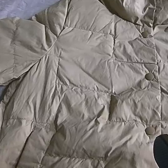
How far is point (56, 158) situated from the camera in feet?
0.91

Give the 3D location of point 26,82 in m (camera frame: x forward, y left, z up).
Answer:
(0.329, 0.100, 0.001)

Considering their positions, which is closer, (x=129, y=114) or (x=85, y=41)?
(x=129, y=114)

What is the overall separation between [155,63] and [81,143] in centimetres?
20.1

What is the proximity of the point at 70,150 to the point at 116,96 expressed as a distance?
118mm

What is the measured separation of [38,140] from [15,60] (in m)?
0.15

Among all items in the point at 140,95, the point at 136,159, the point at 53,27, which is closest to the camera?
the point at 136,159

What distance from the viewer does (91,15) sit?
0.38 meters

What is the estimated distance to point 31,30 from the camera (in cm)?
37.0

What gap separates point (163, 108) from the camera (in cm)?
30.4

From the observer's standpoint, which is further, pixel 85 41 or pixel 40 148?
pixel 85 41

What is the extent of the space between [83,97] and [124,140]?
98mm

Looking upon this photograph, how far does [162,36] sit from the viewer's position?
381 millimetres

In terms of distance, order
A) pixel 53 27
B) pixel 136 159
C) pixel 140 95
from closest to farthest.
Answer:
pixel 136 159 < pixel 140 95 < pixel 53 27

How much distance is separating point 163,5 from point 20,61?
1.044 ft

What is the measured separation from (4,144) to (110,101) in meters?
0.19

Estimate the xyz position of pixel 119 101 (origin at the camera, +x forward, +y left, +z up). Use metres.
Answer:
(0.315, -0.058, -0.029)

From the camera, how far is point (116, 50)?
1.206ft

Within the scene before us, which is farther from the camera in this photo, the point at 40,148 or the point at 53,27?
the point at 53,27

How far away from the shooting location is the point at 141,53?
0.36m

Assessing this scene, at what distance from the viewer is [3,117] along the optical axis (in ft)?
1.02

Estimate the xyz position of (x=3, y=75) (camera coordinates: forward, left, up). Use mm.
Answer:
(329, 147, 15)

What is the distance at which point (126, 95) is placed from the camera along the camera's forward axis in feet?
1.05
